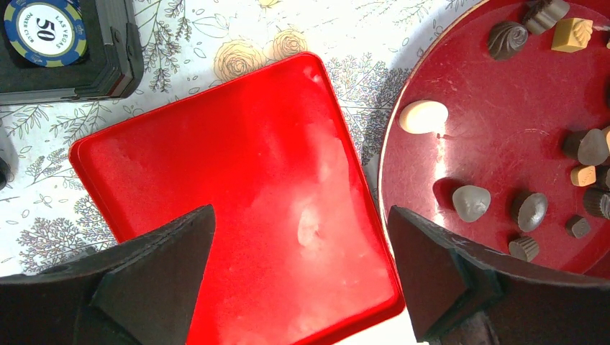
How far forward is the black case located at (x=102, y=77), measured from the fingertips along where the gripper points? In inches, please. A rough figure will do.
Roughly 3 in.
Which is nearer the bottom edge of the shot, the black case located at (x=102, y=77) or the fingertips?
The fingertips are nearer the bottom of the shot than the black case located at (x=102, y=77).
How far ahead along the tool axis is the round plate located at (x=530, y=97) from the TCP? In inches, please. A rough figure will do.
Approx. 6 in.
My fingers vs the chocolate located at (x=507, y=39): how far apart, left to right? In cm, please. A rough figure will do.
Probably 16 cm to the right.
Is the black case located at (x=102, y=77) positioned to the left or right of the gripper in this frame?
Looks like left.
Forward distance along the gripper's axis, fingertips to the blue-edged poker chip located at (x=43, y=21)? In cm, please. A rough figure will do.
9 cm in the pointing direction.
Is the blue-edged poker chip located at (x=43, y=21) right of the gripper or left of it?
The answer is left.
